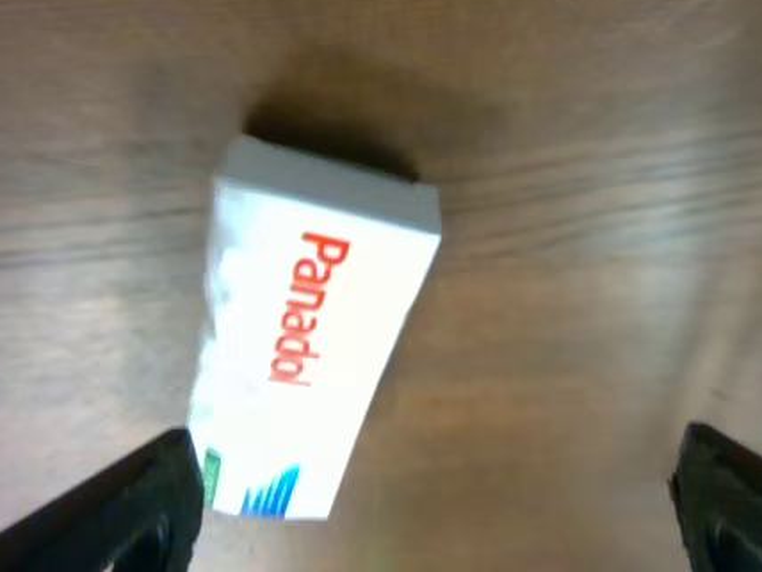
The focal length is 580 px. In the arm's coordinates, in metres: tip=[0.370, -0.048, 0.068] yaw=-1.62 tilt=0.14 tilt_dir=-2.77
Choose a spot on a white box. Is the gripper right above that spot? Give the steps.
White box: at (324, 241)
Where the gripper would land: (427, 277)
Error right in the picture ≈ -0.023 m
Error up in the picture ≈ 0.012 m
Picture right, in the arm's axes = (cos(yaw), sin(yaw)) = (cos(-1.62), sin(-1.62)) = (-0.049, -0.999)
Picture up, in the arm's axes = (-sin(yaw), cos(yaw)) = (0.999, -0.049)
Move = error right × picture right + error up × picture up = -0.023 × (-0.049, -0.999) + 0.012 × (0.999, -0.049) = (0.013, 0.022) m
New position = tip + move = (0.370, -0.048) + (0.013, 0.022) = (0.383, -0.026) m
Distance to move = √(0.013² + 0.022²) = 0.026 m
Lined up (within 0.02 m)? 0.026 ≥ 0.02, so no
